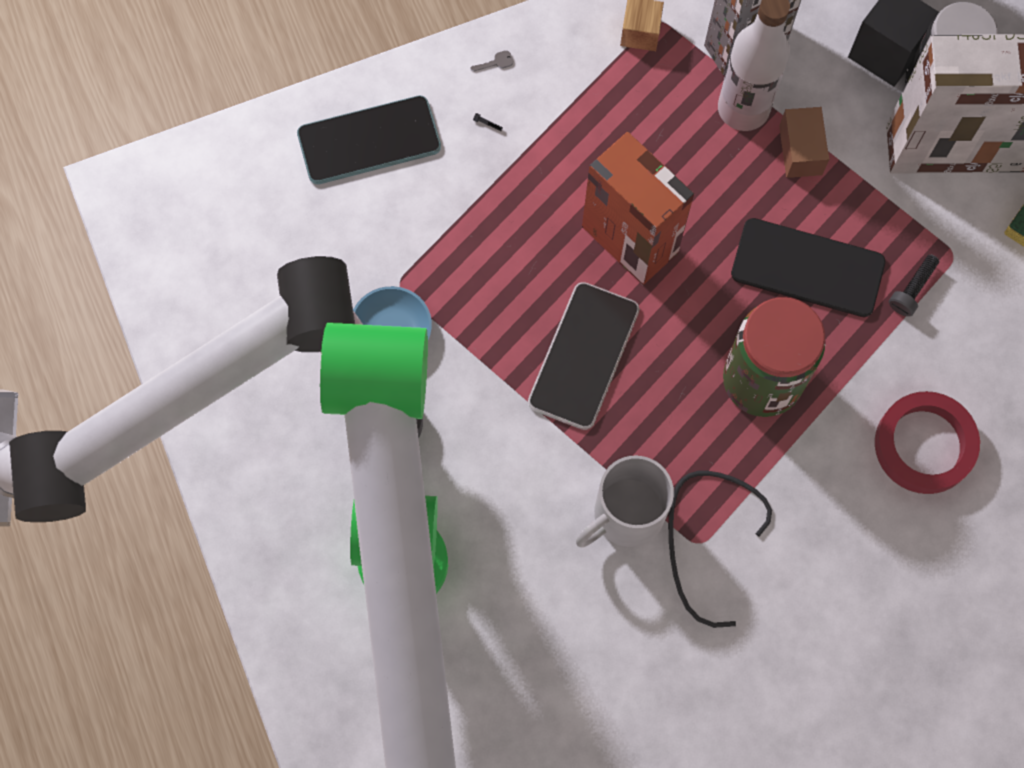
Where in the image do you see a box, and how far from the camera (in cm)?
[891,37], 190.0 cm

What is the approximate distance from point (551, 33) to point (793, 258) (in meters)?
0.39

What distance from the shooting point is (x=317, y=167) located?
1933 mm

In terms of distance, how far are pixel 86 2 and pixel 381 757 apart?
69.19 inches

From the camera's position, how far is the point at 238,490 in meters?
1.83

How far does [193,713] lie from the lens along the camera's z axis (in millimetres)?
2666

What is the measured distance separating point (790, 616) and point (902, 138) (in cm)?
53.5

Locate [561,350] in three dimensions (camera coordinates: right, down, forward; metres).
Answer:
(0.054, -0.036, 1.872)

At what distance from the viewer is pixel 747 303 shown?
74.75 inches

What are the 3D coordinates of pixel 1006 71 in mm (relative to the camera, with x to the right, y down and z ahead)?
(501, -316, 1745)

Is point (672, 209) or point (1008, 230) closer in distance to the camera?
point (672, 209)

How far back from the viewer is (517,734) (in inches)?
69.33

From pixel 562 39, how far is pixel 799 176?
316 mm

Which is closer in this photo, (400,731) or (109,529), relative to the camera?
(400,731)

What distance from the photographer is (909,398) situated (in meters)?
1.84

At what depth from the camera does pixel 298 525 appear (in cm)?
182.2

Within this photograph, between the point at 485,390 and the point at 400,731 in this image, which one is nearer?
the point at 400,731

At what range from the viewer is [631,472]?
180.5cm

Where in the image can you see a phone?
[583, 356]
